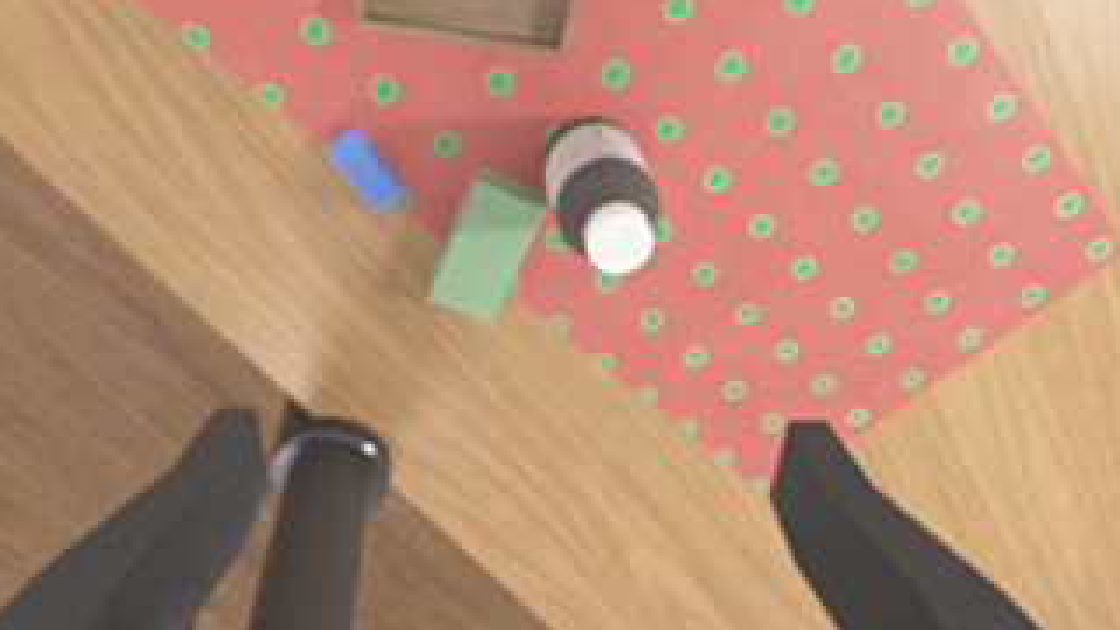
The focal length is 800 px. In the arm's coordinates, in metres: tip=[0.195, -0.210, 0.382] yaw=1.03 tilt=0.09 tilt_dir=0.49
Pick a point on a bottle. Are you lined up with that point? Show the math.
Bottle: at (600, 194)
Spot straight below the gripper: (475, 37)
Error right in the picture ≈ 0.057 m
Error up in the picture ≈ -0.054 m
Picture right, in the arm's axes = (cos(yaw), sin(yaw)) = (cos(1.03), sin(1.03)) = (0.515, 0.857)
Picture up, in the arm's axes = (-sin(yaw), cos(yaw)) = (-0.857, 0.515)
Move = error right * picture right + error up * picture up = 0.057 * (0.515, 0.857) + (-0.054) * (-0.857, 0.515) = (0.076, 0.021) m
New position = tip + move = (0.195, -0.210) + (0.076, 0.021) = (0.271, -0.189) m
Distance to move = sqrt(0.076^2 + 0.021^2) = 0.079 m
Lined up (within 0.02 m)? 0.079 >= 0.02, so no
